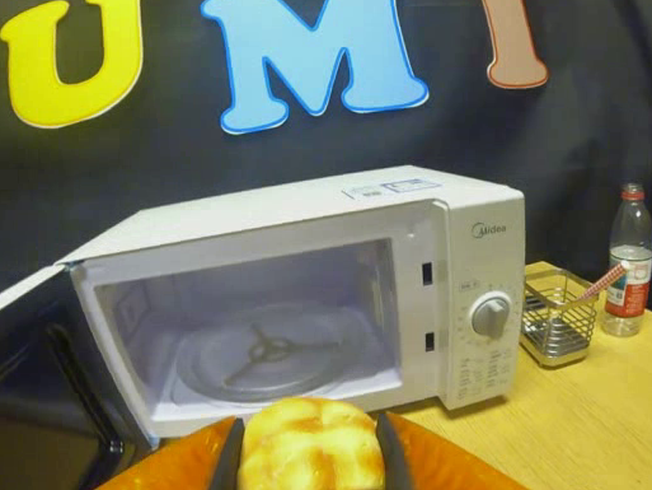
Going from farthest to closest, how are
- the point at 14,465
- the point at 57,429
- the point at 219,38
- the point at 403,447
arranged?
the point at 219,38
the point at 57,429
the point at 14,465
the point at 403,447

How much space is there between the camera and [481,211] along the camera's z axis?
0.982 ft

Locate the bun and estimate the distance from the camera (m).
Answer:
(310,480), 0.099 m

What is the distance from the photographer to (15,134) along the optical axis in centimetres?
55.5

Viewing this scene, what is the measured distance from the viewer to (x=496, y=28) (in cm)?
61.3

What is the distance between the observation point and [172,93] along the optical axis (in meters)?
0.603

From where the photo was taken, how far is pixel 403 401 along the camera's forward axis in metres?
0.375

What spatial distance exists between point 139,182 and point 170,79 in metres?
0.203

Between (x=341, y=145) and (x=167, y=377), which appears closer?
(x=167, y=377)

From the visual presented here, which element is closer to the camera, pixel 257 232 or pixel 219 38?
pixel 257 232

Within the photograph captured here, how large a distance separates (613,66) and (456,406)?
2.578 ft

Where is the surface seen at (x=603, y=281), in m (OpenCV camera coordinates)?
(0.305, 0.043, 0.383)

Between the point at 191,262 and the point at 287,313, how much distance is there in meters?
0.272

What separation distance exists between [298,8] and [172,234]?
1.726 feet

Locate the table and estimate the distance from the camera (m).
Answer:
(633,432), 0.275 m

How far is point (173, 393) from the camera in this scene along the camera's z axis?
373 mm

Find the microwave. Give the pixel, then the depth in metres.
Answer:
[303, 292], 0.567 metres

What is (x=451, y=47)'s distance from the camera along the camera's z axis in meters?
0.620

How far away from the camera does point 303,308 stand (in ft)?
1.787

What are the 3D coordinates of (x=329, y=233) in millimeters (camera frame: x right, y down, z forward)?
(3, -9, 298)
